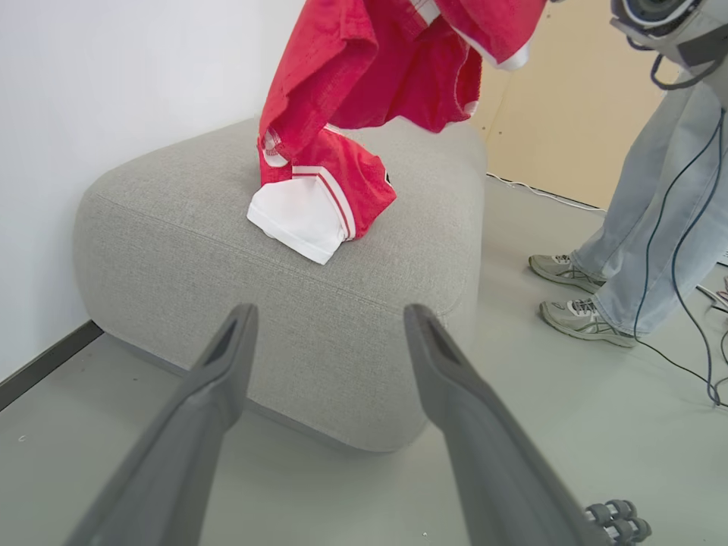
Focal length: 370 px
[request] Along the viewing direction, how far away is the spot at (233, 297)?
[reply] 41.7 cm
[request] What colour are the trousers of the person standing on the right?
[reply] Light blue
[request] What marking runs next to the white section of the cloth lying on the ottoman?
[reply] A thin red stripe
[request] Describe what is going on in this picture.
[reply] A garment is draped partly on a large upholstered ottoman beside a wall, with part of it lifted up toward the top of the view. Two gripper fingers reach in from the bottom, and some robotic hardware is visible at the upper right. A person's legs and shoes can be seen on the right, near some cables on the floor.
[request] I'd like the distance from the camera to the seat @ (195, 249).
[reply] 41.7 cm
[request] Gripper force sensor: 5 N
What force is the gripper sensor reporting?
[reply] 5 N
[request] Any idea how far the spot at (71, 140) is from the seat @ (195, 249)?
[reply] 25.0 cm
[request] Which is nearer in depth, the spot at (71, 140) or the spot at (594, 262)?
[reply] The spot at (71, 140)
